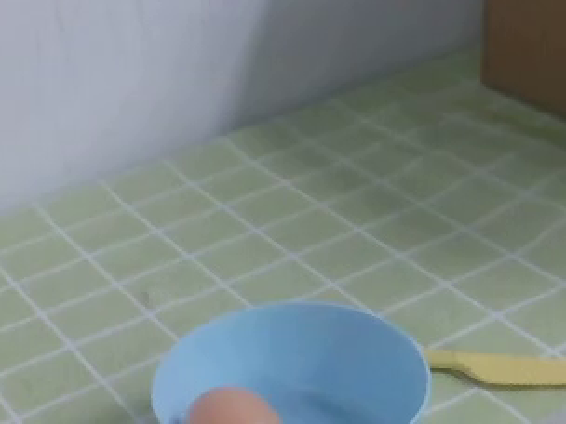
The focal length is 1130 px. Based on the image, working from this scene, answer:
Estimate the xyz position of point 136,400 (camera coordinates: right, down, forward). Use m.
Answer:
(-0.074, 0.096, 0.568)

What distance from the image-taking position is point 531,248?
0.666 m

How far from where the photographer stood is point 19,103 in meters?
0.753

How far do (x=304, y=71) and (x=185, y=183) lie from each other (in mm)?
151

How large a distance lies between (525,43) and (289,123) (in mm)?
178

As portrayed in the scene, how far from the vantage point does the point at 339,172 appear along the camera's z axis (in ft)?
2.556

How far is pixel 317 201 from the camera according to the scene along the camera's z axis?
2.440ft

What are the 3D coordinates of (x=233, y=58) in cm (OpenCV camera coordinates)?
(-3.6, -11.2, 83.6)

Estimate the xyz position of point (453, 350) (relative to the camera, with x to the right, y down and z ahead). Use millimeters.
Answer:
(88, 72, 583)

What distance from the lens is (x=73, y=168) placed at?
0.793m

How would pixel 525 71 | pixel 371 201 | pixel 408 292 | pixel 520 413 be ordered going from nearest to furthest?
1. pixel 520 413
2. pixel 408 292
3. pixel 371 201
4. pixel 525 71

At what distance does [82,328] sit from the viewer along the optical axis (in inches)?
24.92

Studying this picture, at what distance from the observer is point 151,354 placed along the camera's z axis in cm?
60.5

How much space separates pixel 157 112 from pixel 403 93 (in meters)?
0.198

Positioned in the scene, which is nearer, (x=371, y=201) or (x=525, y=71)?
(x=371, y=201)

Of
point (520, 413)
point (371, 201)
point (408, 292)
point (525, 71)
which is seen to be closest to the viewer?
point (520, 413)

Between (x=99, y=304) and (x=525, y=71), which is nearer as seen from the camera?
(x=99, y=304)

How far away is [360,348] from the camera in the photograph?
0.535 m

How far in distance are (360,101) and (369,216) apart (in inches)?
7.49

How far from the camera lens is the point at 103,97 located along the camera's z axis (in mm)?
787

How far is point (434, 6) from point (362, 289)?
14.12 inches

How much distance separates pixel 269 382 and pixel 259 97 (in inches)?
14.24

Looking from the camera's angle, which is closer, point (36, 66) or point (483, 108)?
point (36, 66)
